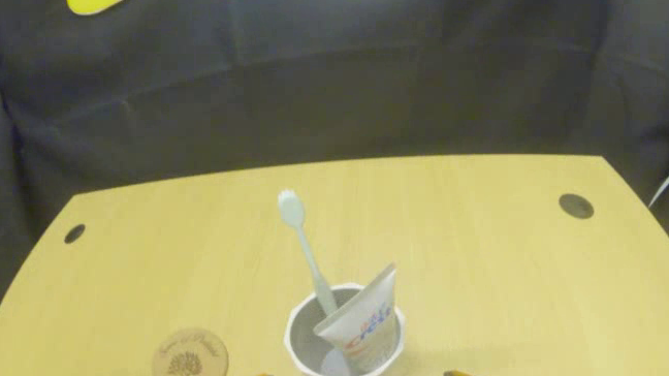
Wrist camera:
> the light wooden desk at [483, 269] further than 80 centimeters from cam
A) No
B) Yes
A
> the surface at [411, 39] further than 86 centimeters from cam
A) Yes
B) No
B
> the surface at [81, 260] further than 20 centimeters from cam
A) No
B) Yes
B
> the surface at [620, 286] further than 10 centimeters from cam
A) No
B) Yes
B
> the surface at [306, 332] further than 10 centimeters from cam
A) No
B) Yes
B
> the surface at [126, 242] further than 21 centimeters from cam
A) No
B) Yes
B
